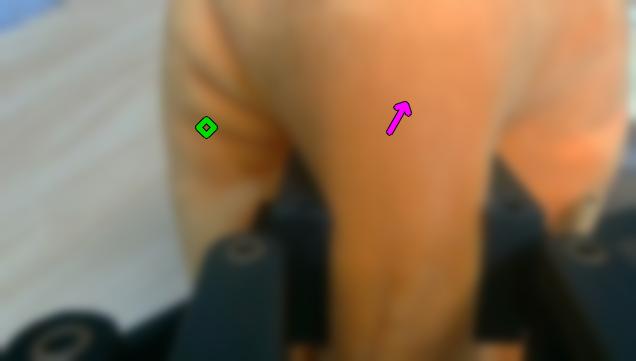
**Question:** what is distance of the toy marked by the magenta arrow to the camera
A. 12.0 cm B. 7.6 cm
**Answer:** B

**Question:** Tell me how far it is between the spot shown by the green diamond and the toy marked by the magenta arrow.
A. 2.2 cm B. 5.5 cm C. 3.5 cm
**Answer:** B

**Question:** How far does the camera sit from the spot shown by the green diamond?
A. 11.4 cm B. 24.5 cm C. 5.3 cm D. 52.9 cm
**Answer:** A

